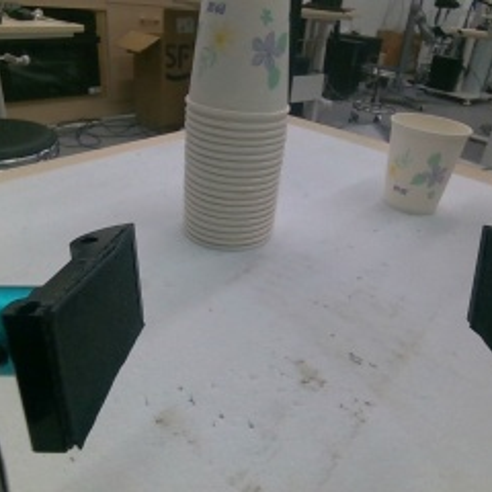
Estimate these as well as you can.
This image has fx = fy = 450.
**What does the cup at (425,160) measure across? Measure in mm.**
About 57 millimetres.

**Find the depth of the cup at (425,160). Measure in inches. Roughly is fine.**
About 16 inches.

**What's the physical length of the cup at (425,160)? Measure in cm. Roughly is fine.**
About 10 centimetres.

